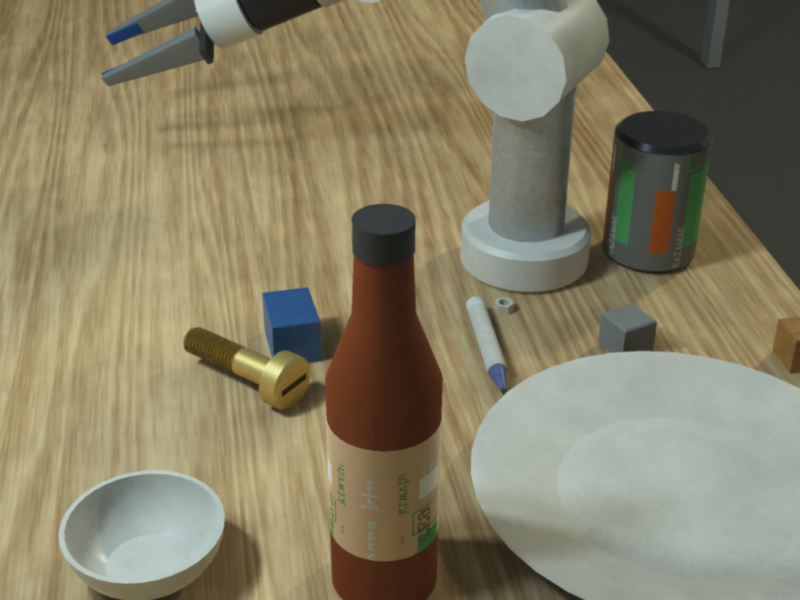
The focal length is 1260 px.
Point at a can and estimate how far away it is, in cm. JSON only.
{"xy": [656, 191], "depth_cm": 95.0}
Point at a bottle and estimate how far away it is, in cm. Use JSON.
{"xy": [383, 423], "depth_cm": 61.8}
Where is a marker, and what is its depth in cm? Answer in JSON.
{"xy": [487, 342], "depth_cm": 88.7}
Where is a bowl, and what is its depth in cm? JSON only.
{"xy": [142, 533], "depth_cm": 73.6}
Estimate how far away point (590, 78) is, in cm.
132.4
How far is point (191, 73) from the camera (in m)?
1.329
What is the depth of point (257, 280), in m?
0.981
